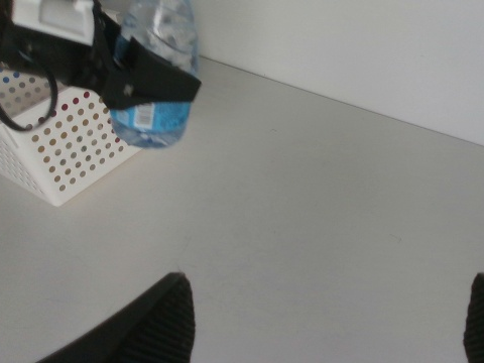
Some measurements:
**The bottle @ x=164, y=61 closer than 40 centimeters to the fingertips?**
yes

